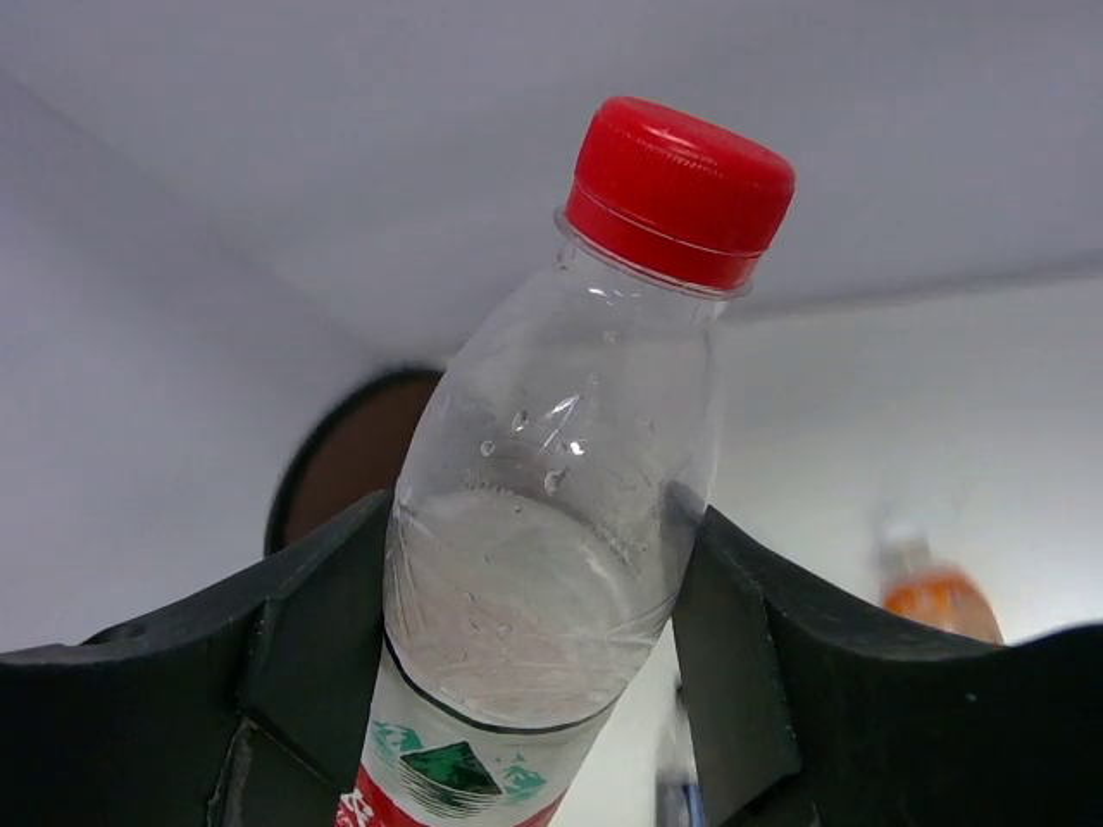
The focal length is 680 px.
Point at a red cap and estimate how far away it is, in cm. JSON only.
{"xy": [676, 193], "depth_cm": 9.4}
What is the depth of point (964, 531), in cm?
49.0
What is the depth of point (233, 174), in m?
0.637
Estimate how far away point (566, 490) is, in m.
0.110
